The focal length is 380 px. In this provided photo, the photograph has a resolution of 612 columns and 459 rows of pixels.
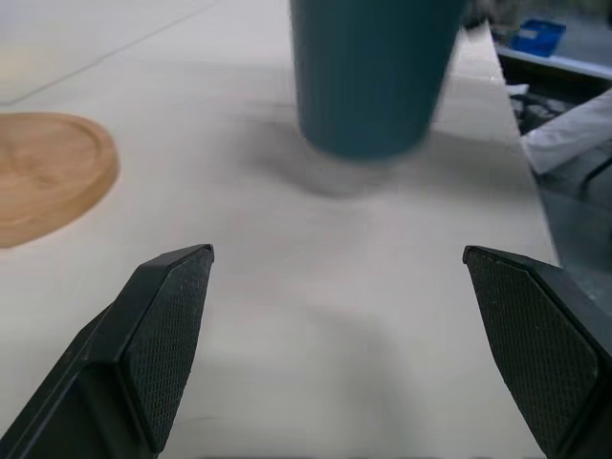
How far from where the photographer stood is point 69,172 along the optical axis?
8.51 inches

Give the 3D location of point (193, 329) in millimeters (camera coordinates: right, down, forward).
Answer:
(-26, 23, 86)

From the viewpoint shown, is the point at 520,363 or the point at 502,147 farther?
the point at 502,147

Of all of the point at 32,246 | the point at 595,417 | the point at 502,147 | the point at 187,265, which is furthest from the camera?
the point at 502,147

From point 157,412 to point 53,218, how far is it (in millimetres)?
173

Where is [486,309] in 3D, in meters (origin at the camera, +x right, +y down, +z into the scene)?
(0.044, 0.019, 0.091)

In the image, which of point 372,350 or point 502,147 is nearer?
point 372,350

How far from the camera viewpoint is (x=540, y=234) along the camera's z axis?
21.1cm

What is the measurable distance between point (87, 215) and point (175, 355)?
167mm

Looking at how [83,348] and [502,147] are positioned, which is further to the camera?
[502,147]

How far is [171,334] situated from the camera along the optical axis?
0.074m

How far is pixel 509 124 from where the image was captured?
31.4 centimetres

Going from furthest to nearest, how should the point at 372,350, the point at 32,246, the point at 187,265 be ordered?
the point at 32,246 > the point at 372,350 > the point at 187,265

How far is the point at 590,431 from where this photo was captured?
6.0 centimetres

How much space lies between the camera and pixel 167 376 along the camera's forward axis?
71 mm

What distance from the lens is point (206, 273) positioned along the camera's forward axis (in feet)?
0.322

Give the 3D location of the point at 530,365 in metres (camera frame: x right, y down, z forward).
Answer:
(0.044, 0.027, 0.074)

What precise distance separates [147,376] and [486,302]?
0.247ft

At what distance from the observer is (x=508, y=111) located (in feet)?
1.097

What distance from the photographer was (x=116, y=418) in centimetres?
6.1

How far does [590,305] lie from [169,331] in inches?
3.06

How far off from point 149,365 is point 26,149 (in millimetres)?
228
